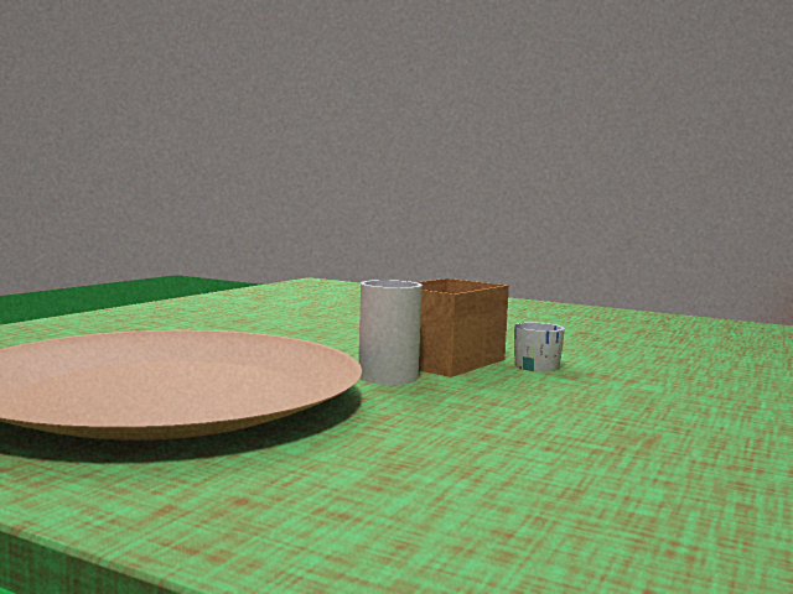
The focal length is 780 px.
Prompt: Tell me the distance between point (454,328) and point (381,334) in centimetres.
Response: 6.5 cm

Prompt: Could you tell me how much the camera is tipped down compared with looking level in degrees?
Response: 8°

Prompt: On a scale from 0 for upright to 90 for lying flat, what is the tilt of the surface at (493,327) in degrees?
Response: 0°

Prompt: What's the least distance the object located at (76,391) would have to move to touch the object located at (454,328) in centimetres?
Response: 6.0 cm

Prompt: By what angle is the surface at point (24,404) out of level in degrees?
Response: 0°

